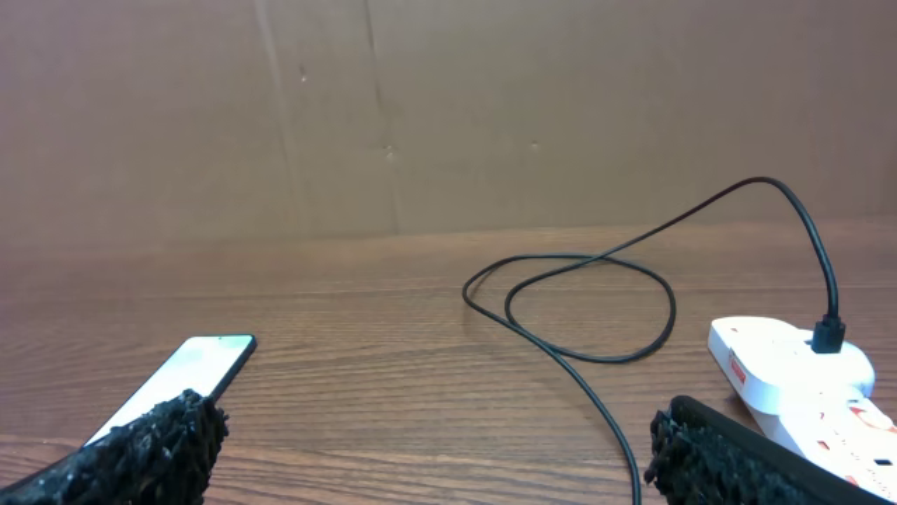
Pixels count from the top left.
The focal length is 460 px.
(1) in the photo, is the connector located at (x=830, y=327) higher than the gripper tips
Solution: Yes.
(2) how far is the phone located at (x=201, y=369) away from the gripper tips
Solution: Looks like 38.4 cm.
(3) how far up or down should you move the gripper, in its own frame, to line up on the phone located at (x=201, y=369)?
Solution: Move 19.3 cm down.
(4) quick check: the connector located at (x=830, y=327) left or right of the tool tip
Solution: Hmm, right.
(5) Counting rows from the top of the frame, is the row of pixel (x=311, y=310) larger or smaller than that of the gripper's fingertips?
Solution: The row number is smaller for pixel (x=311, y=310).
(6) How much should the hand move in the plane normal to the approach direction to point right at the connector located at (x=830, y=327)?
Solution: You'd move 22.6 cm right and 8.0 cm down.
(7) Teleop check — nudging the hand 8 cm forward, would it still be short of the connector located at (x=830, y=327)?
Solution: Yes
